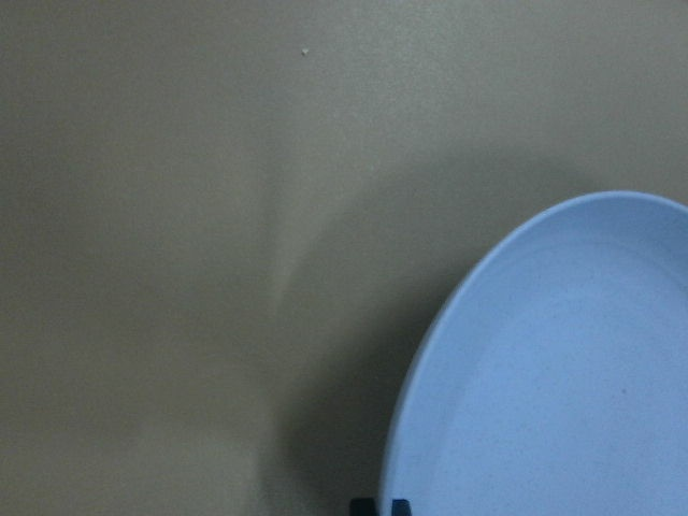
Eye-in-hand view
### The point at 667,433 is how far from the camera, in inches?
8.5

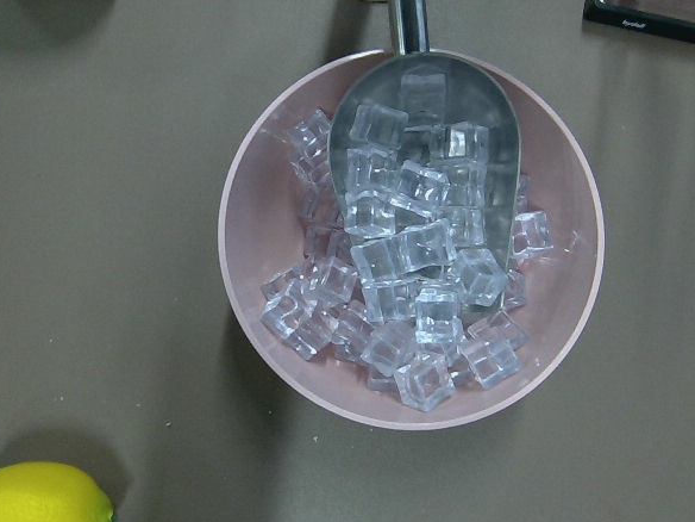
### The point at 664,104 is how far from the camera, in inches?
15.7

